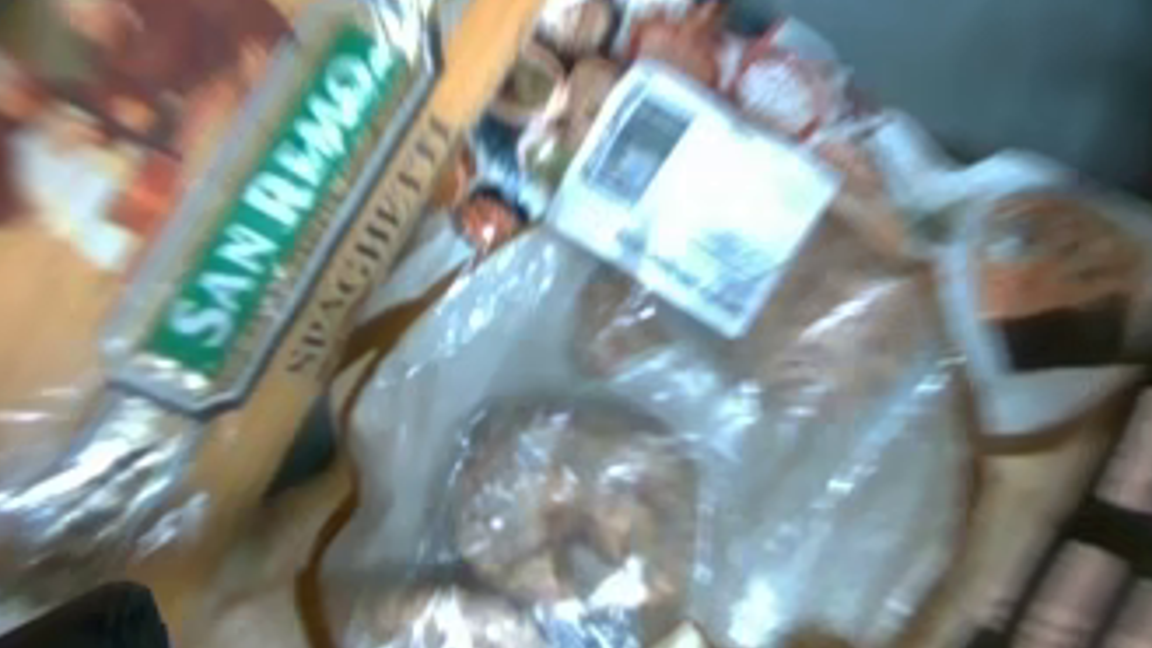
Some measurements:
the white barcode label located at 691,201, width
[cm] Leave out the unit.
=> 4.9
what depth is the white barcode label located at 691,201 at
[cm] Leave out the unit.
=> 23.6
